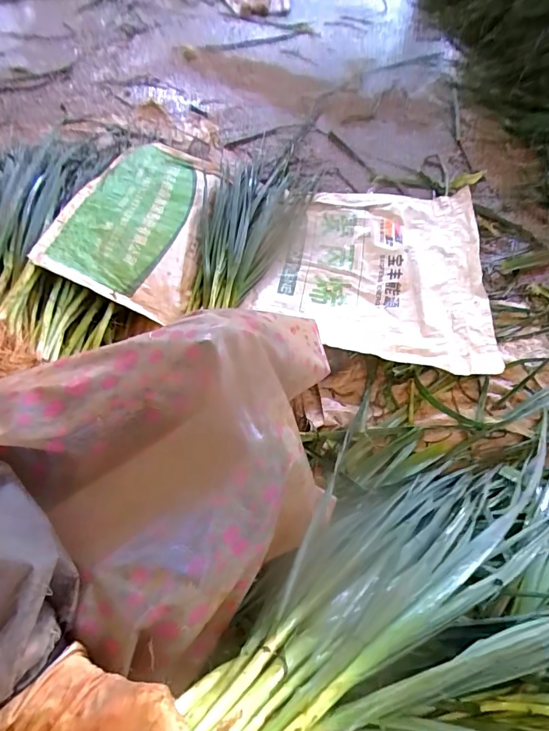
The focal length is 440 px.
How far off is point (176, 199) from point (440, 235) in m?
0.620

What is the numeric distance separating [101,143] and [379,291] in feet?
3.136

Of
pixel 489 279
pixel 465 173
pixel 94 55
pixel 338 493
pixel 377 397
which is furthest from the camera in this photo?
pixel 94 55

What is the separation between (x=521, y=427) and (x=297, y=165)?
0.853 meters

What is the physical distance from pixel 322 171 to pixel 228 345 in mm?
940

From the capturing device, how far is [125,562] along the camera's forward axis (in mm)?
323

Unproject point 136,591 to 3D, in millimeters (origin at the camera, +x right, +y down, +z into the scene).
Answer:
(-102, 168, 322)

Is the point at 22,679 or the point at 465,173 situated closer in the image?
the point at 22,679

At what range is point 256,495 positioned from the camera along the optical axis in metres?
0.358

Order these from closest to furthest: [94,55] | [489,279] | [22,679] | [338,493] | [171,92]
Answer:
[22,679] < [338,493] < [489,279] < [171,92] < [94,55]

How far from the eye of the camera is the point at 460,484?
0.696 metres

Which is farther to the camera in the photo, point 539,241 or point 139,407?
point 539,241

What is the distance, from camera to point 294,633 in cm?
37.6

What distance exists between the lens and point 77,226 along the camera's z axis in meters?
0.832

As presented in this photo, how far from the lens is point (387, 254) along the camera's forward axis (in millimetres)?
983

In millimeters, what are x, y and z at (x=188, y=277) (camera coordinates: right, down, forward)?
(-178, -183, 901)

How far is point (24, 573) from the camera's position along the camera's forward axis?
0.281 m

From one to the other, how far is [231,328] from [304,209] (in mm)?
817

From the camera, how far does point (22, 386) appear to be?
0.380 meters

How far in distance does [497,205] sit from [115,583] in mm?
1233

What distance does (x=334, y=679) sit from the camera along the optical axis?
0.329m

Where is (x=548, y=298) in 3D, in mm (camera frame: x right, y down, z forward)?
(603, -147, 958)

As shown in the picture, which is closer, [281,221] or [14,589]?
[14,589]
